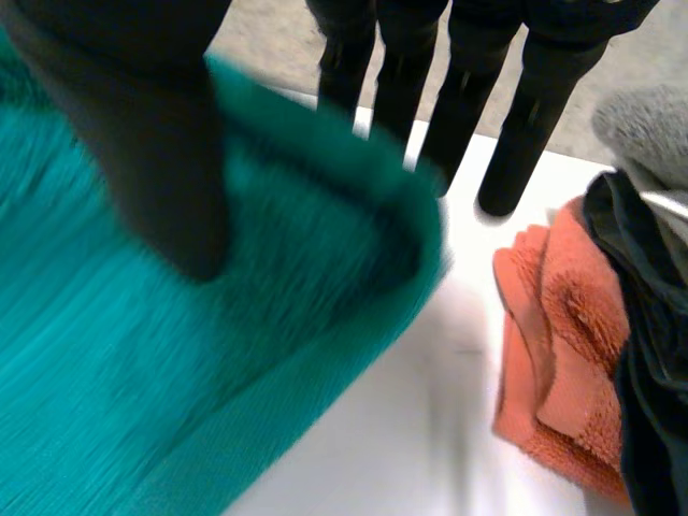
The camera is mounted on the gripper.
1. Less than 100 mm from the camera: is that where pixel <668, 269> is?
No
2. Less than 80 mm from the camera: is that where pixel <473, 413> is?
No
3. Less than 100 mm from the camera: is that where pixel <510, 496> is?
No
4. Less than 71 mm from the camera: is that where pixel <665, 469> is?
No
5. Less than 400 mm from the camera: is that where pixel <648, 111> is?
Yes
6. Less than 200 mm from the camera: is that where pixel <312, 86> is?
No
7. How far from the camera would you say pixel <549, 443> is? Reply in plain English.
The depth of pixel <549, 443> is 181 mm.
